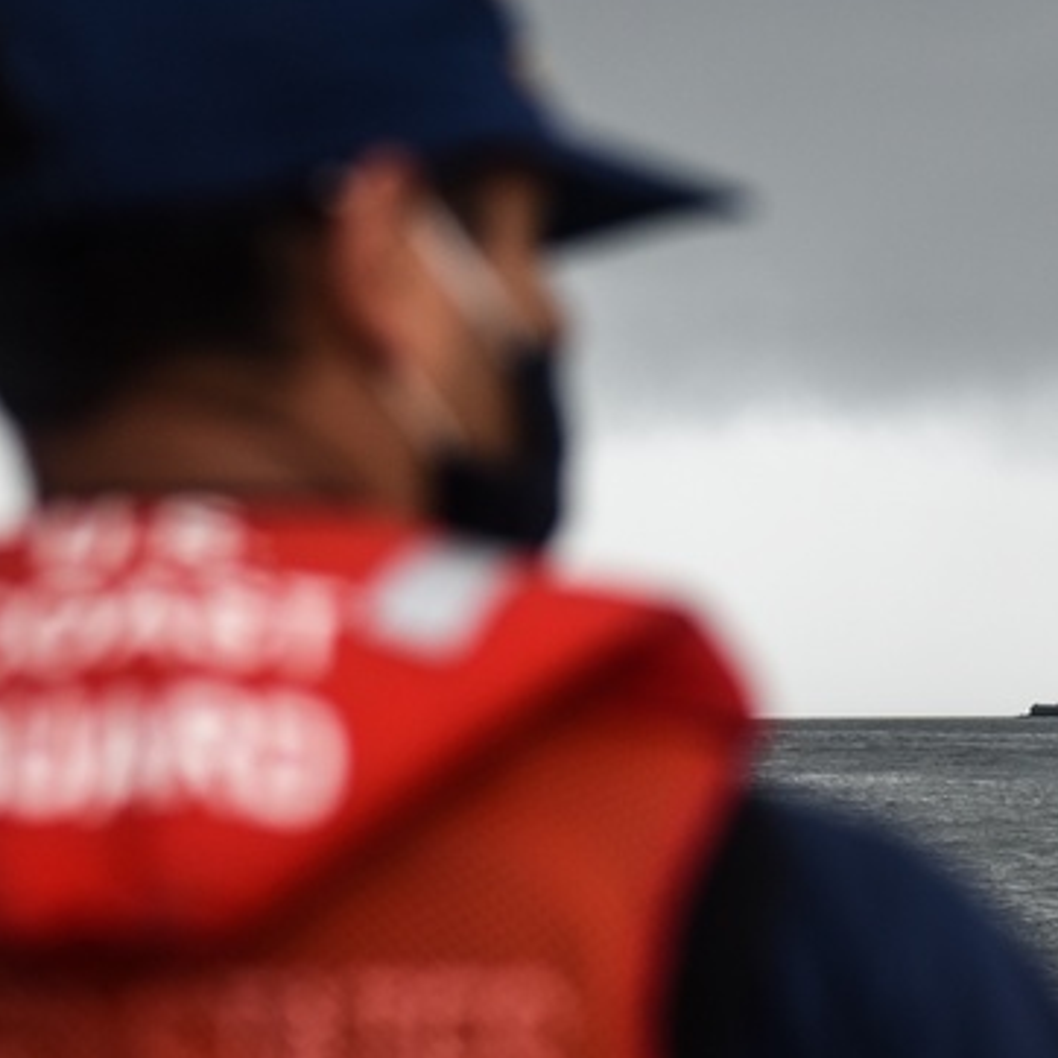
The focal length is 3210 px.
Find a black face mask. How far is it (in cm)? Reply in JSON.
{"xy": [518, 474], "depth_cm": 99.8}
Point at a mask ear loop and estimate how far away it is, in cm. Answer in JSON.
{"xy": [477, 314], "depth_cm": 96.4}
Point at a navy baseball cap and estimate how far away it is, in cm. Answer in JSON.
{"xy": [249, 45], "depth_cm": 91.3}
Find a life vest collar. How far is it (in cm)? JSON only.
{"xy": [141, 708], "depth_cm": 84.9}
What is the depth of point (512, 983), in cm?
86.4
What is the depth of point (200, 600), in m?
0.864
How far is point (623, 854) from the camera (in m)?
0.879
